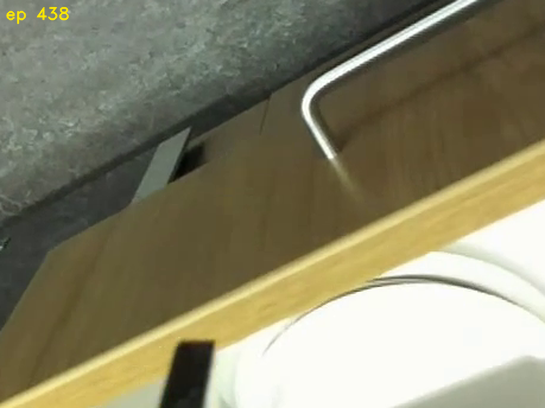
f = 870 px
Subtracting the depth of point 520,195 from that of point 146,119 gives 92 cm.
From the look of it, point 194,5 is 112 cm from the camera.
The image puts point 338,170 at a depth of 33 cm.
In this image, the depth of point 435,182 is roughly 28 cm.
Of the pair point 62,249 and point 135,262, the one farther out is point 62,249.
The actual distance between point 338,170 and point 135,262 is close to 10 cm.
